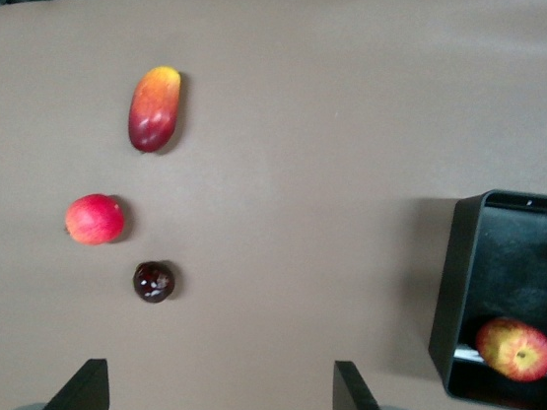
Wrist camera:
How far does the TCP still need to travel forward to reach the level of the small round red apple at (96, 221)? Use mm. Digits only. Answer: 377
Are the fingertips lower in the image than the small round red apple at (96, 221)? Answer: yes
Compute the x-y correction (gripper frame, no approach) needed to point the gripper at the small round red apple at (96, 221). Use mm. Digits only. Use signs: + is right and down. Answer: -199, -50
